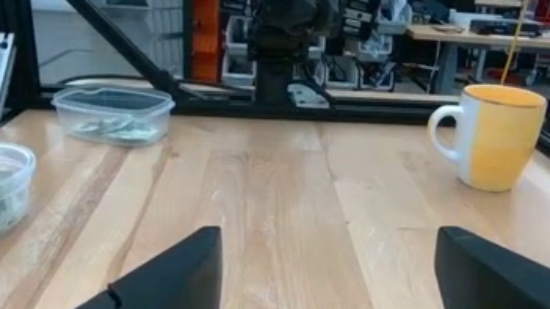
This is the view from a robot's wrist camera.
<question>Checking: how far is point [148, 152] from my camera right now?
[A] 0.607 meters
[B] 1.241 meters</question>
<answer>A</answer>
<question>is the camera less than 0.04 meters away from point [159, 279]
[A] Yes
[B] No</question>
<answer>B</answer>
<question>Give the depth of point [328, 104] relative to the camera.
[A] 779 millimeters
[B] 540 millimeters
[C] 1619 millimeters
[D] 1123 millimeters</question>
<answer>A</answer>
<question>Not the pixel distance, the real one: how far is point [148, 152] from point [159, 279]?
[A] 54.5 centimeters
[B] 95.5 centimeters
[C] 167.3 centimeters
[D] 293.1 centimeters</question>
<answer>A</answer>
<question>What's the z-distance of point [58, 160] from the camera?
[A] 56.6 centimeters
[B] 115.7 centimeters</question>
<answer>A</answer>
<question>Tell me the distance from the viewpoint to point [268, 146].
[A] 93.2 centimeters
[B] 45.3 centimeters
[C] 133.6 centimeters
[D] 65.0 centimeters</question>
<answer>D</answer>
